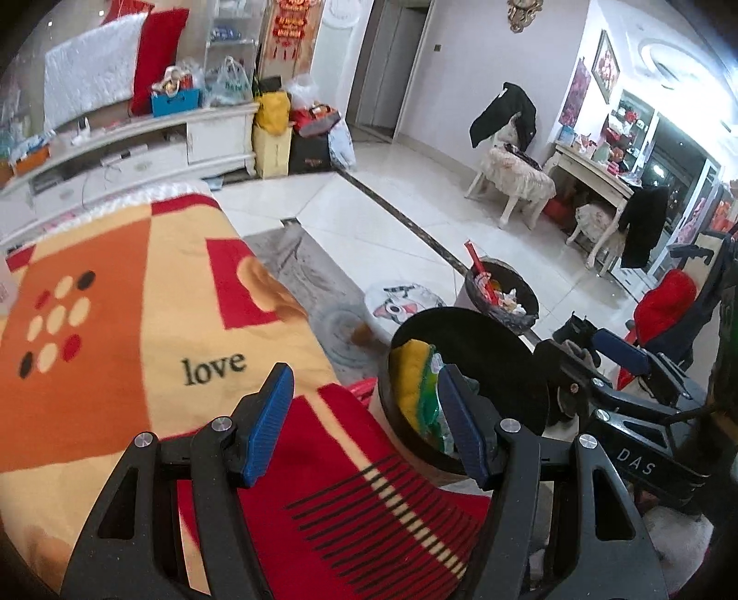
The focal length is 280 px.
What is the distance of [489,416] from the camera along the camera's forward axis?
0.264 feet

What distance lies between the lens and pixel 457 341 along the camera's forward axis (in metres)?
0.367

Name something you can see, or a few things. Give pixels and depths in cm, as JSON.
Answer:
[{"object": "black bin", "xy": [508, 365], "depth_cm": 33.9}, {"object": "patterned blanket", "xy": [139, 323], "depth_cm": 20.7}]

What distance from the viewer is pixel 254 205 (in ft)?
4.505

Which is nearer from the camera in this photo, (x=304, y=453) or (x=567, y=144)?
(x=304, y=453)

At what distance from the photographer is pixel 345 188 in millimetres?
1717

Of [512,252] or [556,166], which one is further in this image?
[556,166]

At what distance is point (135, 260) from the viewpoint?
0.851ft

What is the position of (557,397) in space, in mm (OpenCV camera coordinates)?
(666, 333, 775)

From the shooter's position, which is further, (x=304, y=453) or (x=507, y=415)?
(x=507, y=415)

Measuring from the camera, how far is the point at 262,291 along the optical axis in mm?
278

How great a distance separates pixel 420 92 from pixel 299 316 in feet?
11.421

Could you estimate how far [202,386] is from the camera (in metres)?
0.189

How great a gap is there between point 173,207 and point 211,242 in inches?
5.17

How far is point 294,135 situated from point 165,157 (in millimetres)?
849

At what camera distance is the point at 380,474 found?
174 millimetres

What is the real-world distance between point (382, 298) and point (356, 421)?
0.610 metres

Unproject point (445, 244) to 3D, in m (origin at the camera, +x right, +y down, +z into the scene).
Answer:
(0.440, -0.310, 1.481)
